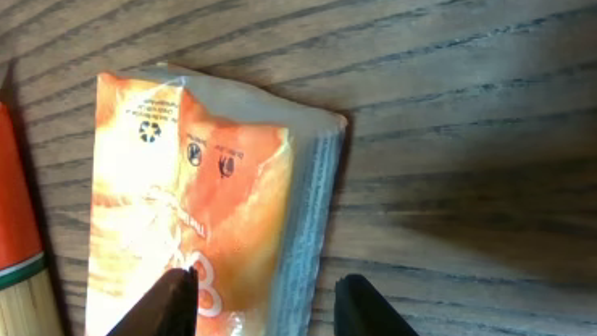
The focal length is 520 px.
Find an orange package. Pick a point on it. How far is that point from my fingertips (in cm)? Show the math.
Where the fingertips would meet: pixel (265, 298), depth ≈ 9.5 cm
Orange package: pixel (212, 175), depth ≈ 10.2 cm
Forward = object depth − fingertip depth = 10.2 − 9.5 = 0.7 cm
Right of the fingertips ≈ -1.0 cm
Down from the fingertips ≈ -2.1 cm
Total distance = √(forward² + right² + down²) = √(0.7² + (-1.0)² + (-2.1)²) = 2.4 cm
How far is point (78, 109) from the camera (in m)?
0.15
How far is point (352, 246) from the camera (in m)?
0.12
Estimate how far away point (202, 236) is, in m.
0.10
